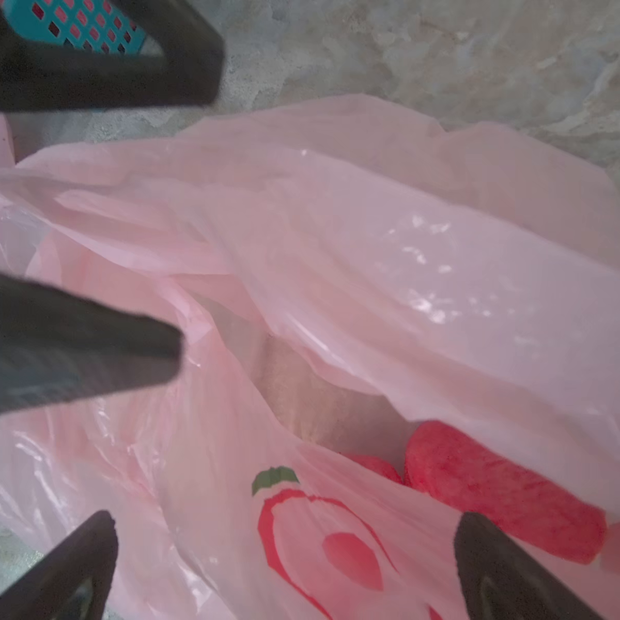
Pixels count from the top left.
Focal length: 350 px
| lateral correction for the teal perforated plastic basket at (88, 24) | left |
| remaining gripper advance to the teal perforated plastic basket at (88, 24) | 11.1 inches |
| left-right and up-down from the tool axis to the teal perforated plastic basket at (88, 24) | 6.3 inches left / 6.5 inches up |
